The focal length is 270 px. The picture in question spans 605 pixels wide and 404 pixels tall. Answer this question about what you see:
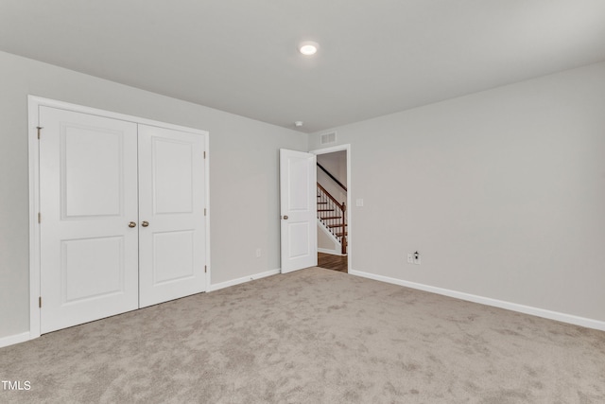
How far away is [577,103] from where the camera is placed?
2.63m

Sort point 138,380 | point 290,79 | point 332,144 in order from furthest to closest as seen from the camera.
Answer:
point 332,144, point 290,79, point 138,380

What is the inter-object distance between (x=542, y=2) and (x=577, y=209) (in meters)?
1.96

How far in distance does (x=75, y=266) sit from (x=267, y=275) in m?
2.43

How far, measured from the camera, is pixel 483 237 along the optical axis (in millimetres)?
3182

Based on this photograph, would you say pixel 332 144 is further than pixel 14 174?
Yes

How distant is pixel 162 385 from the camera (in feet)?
5.80

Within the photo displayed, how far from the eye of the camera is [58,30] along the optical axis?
203cm

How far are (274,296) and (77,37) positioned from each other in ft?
10.2

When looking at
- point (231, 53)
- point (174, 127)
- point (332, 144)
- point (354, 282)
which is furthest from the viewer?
point (332, 144)

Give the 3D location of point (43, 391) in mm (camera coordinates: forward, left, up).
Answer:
(1718, 1627, -1190)

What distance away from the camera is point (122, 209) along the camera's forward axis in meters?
2.94

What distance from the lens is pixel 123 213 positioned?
9.66 feet

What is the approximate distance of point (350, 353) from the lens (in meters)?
2.12

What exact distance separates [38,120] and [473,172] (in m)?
4.51

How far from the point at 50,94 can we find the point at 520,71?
4505 millimetres

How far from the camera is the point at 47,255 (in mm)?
2496

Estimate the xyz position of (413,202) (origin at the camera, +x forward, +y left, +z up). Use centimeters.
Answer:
(378, -154, -1)

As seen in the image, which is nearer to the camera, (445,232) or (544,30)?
(544,30)

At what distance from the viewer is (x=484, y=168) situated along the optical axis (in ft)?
10.4

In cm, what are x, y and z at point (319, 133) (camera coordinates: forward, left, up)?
(495, -30, 123)

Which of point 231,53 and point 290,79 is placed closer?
point 231,53

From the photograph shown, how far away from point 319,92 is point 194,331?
9.24 feet
